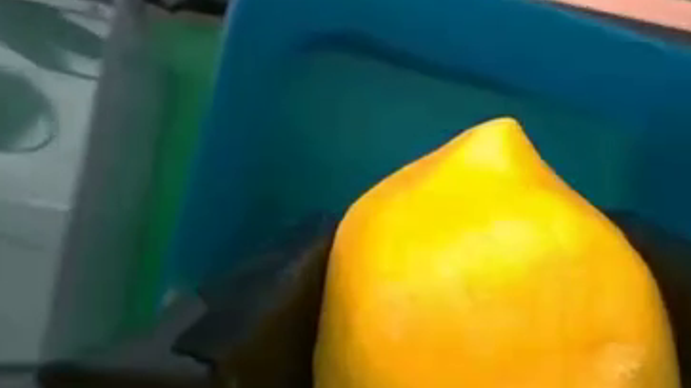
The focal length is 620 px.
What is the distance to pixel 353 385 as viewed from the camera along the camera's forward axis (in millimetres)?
77

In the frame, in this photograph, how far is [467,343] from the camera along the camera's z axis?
2.84 inches

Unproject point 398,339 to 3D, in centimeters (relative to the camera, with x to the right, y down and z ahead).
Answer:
(0.6, 1.7, 7.4)

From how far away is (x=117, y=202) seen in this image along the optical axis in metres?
0.182

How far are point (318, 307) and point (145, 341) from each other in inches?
1.19

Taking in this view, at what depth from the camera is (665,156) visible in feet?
0.569

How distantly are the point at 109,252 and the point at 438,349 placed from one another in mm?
134

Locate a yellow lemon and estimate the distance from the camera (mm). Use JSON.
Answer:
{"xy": [499, 309], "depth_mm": 72}

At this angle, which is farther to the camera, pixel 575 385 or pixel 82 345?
pixel 82 345

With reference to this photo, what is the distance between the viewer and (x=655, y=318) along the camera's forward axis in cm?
7.6

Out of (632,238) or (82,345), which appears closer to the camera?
(632,238)

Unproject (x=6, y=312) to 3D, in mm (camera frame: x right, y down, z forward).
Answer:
(-100, 35, 195)

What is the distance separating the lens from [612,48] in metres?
0.142

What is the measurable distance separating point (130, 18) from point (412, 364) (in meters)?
0.138

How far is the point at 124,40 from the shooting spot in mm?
173

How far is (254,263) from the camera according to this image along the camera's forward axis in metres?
0.087

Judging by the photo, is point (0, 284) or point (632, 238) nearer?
point (632, 238)

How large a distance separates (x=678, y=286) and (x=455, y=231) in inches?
1.13
